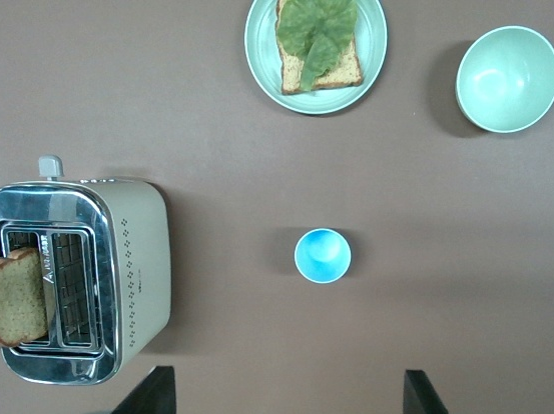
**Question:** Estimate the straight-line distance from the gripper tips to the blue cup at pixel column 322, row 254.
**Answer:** Around 0.447 m to the blue cup at pixel column 322, row 254.

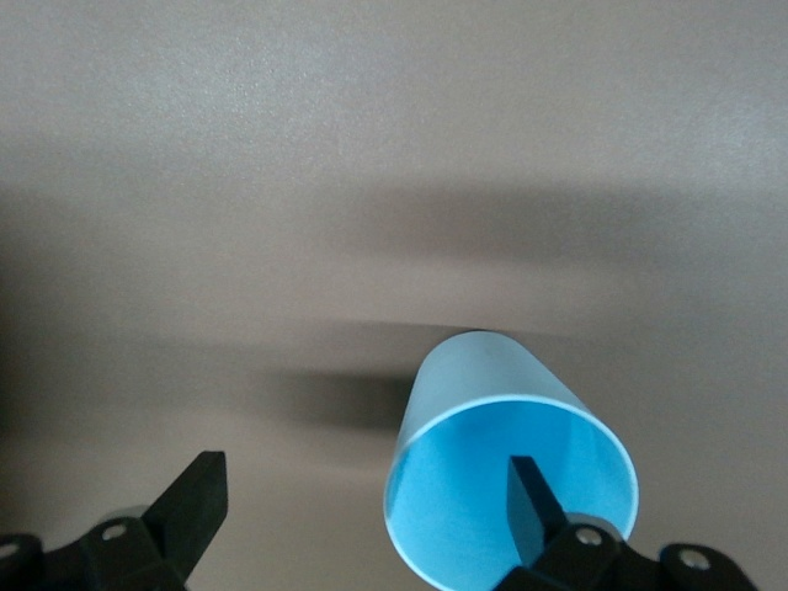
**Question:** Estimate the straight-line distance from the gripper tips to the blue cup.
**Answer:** Around 0.035 m to the blue cup.

